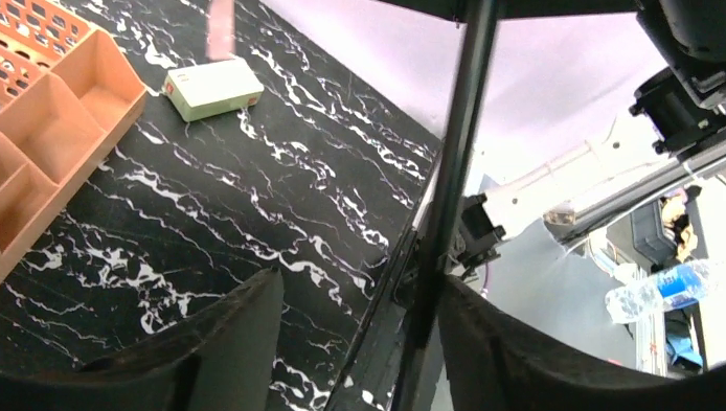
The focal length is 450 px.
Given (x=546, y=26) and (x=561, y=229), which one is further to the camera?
(x=561, y=229)

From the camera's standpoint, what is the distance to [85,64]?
1.616ft

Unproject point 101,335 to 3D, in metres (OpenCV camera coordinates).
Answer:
(-0.250, 0.124, 0.425)

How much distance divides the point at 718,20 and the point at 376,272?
481mm

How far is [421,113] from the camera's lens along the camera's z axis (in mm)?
823

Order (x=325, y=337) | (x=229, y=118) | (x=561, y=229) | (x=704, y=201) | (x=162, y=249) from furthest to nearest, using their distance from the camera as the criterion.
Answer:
(x=704, y=201), (x=561, y=229), (x=229, y=118), (x=325, y=337), (x=162, y=249)

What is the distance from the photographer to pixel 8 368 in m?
0.380

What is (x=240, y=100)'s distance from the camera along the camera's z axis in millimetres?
618

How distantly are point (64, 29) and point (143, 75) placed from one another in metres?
0.106

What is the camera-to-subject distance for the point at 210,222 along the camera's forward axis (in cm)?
53.5

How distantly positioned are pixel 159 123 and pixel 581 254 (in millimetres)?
774

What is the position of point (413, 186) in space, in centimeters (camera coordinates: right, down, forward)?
(8.2, -3.0, 73.5)

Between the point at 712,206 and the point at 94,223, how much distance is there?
3.220 m

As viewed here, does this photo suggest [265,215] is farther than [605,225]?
No

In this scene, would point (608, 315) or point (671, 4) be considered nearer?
point (671, 4)

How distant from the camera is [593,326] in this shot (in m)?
0.795

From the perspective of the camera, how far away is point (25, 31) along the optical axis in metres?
0.517

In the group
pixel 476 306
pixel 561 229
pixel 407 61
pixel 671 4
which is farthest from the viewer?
pixel 561 229

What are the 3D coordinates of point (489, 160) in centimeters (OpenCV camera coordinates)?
(24.1, -8.5, 86.6)

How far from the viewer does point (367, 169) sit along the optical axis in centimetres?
70.2

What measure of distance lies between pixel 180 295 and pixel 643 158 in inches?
20.27

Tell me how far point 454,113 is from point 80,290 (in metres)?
0.445

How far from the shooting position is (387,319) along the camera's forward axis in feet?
1.941
